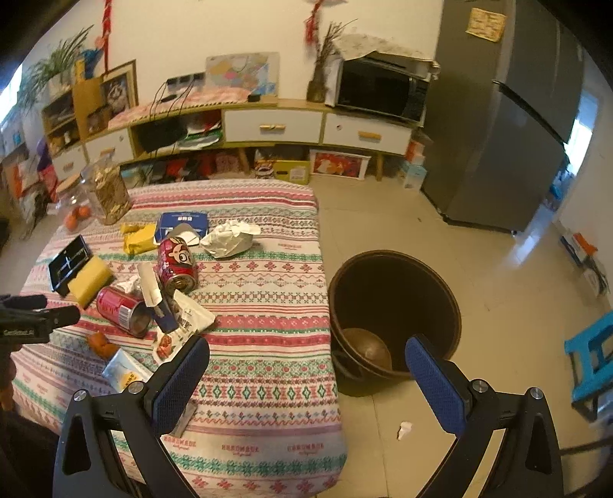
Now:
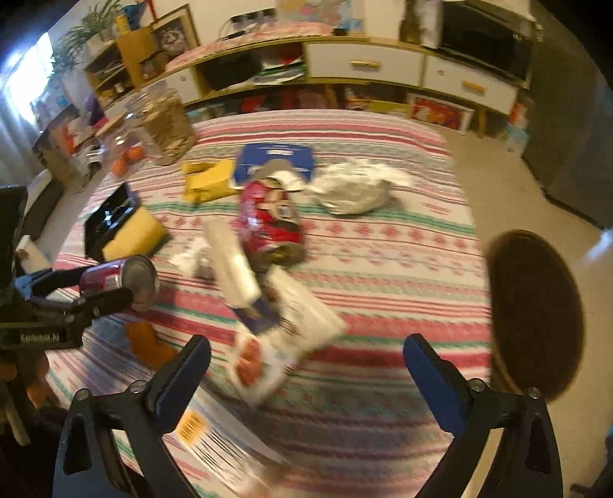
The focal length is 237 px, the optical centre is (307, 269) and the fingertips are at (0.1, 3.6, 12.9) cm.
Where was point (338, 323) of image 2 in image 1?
[214, 319]
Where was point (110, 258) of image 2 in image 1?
[73, 291]
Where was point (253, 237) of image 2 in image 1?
[164, 273]
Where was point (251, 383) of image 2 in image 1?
[165, 358]
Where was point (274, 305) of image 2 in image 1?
[178, 314]
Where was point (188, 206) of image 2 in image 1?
[126, 256]
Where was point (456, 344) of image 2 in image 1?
[298, 331]
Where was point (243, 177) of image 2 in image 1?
[162, 237]
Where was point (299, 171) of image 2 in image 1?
[197, 231]
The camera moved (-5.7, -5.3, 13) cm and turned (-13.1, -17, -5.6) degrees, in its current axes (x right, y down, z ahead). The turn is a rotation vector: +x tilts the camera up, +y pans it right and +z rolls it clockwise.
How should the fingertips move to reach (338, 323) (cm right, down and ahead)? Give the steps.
Match in image 1: (214, 319)
Lens distortion: small
With the camera's turn undone = (214, 319) rotated by (13.1, 17, 5.6) degrees = (288, 257)
Disparity in y = 257 - 323 = -66 px
Pixels from centre = 257 - 269 = -12 px
Depth = (focal length * move down - pixels from centre * move ahead) / disparity = (237 * (-5.3) - (-12) * 13) / (-66) = (-1256.1 - (-156)) / (-66) = -1100.1 / (-66) = 16.7 cm
Right of the camera = (x - centre x) * depth / focal length = (338 - 307) * 16.7 / 237 = 2.2 cm
Down from the camera = (y - centre y) * depth / focal length = (323 - 269) * 16.7 / 237 = 3.8 cm
From the fingertips = (right, down, depth) - fingertips = (2.2, 3.8, 16.7) - (0.1, 3.6, 12.9) = (2.1, 0.2, 3.8) cm
Between the fingers? no
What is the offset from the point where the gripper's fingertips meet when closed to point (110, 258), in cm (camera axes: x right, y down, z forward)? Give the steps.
Match in image 1: (73, 291)
Lens distortion: too large to triangulate
Depth ~ 21.1 cm
Right of the camera ~ -23.7 cm
Down from the camera ~ -1.4 cm
From the fingertips = (right, down, depth) - fingertips = (-23.7, -1.4, 21.1) - (0.1, 3.6, 12.9) = (-23.8, -5.0, 8.2) cm
Between the fingers? no
